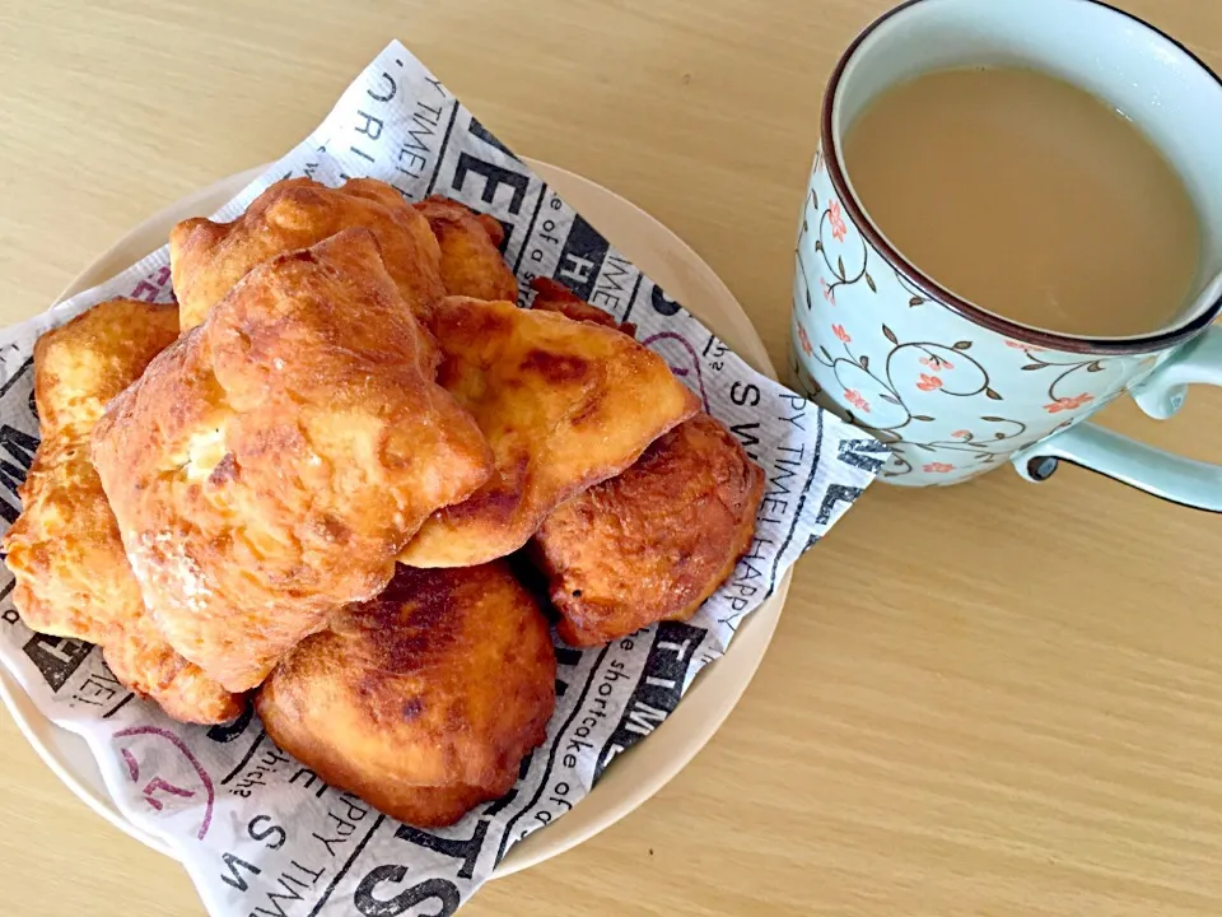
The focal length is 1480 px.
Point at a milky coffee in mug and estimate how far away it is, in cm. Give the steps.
Pixel: (1029, 199)
Edges: (858, 117), (1192, 280)
Size in the image = sqrt((1192 - 858)^2 + (280 - 117)^2) = 372 px
Actual size ≈ 7.8 cm
Depth = focal length * actual size / size in the image = 1480 * 7.8 / 372 = 31.0 cm
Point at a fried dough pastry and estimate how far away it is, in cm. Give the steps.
Pixel: (284, 459)
Edges: (177, 650), (383, 271)
Size in the image = sqrt((383 - 177)^2 + (650 - 271)^2) = 431 px
Actual size ≈ 8.2 cm
Depth = focal length * actual size / size in the image = 1480 * 8.2 / 431 = 28.2 cm
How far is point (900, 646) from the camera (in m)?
0.36
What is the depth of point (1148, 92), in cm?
30.8
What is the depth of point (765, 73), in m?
0.43
